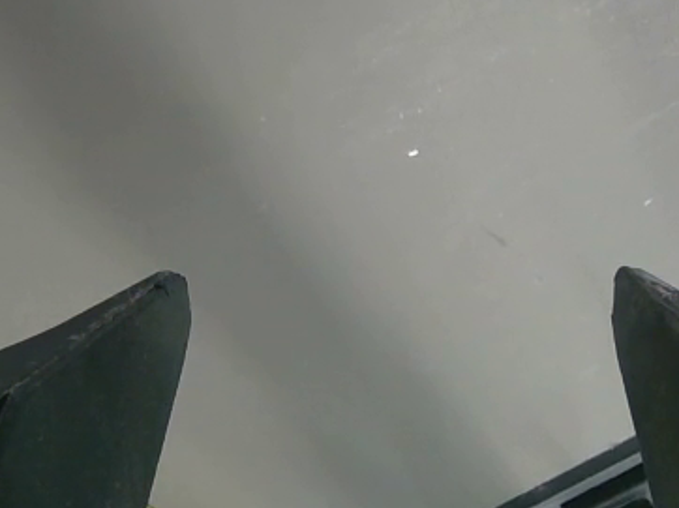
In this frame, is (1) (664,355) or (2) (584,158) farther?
(2) (584,158)

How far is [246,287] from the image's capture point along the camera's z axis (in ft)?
1.112

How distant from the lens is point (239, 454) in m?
0.390

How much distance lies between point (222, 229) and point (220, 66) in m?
0.073

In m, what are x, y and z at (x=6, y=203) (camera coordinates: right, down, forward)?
(-0.135, -0.021, 0.306)

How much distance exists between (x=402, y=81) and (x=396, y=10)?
2.9 cm

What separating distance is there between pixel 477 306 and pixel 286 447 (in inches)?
4.91

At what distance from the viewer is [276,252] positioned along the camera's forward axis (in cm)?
33.1

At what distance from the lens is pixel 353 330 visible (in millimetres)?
358

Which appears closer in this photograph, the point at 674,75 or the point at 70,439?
the point at 70,439

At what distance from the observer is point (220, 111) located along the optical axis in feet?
0.968

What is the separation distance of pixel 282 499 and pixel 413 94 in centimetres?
23.6

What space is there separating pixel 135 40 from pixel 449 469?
0.280 meters

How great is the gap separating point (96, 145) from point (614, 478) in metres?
0.348

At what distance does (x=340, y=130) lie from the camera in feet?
0.999

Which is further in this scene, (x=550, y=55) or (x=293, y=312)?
(x=293, y=312)

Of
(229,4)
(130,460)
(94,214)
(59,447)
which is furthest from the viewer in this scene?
(94,214)

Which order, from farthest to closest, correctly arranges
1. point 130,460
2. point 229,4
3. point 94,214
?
point 94,214 → point 229,4 → point 130,460

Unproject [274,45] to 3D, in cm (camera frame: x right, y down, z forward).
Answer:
(-2.5, -8.2, 28.4)

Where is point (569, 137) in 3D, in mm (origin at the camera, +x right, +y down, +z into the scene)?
(103, -52, 318)

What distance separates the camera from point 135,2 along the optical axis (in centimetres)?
27.0

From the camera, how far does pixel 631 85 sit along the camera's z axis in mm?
308

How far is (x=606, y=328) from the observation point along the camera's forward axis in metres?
0.377
